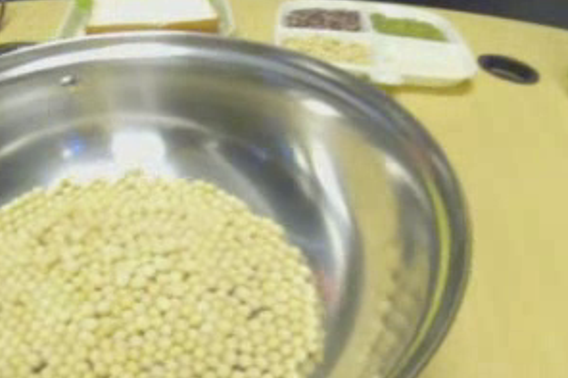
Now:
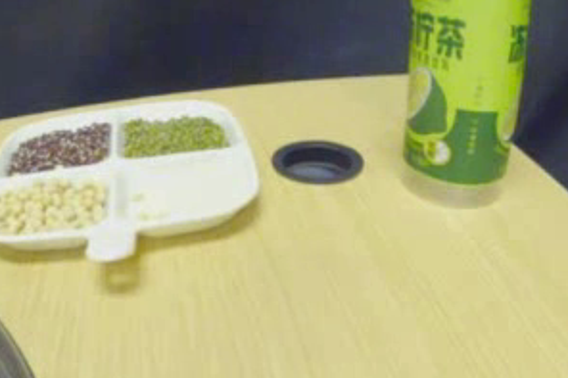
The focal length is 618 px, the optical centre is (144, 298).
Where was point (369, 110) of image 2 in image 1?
[546, 47]
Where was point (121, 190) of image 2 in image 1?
[380, 51]
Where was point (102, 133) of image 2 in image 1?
[354, 16]
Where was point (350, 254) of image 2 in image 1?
[531, 126]
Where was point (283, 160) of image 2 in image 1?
[484, 61]
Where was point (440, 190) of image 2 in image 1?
out of view
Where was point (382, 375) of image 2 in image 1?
[549, 187]
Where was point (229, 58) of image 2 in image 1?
out of view
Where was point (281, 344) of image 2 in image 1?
[490, 159]
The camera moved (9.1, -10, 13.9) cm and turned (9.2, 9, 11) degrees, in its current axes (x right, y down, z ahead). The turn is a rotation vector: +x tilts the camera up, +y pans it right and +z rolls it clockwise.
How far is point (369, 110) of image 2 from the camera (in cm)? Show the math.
Same point in image 1: (546, 47)
Lens distortion: too large to triangulate
Depth ≈ 41.9 cm
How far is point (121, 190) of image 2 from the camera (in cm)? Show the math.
Same point in image 1: (380, 51)
Lens distortion: too large to triangulate
Depth ≈ 34.1 cm
